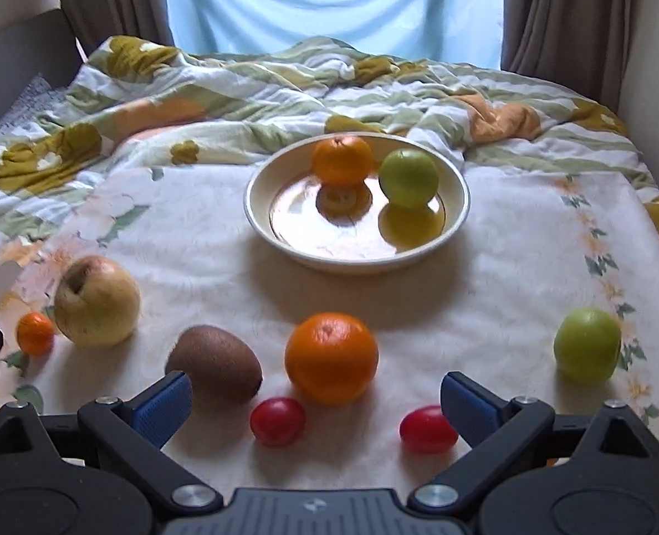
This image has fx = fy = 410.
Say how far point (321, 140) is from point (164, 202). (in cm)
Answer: approx. 17.7 cm
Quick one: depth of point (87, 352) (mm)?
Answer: approx. 279 mm
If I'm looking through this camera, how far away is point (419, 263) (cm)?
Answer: approx. 32.7 cm
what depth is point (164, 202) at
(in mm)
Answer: approx. 411 mm
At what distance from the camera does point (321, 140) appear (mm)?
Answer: approx. 381 mm
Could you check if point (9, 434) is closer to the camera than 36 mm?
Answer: no
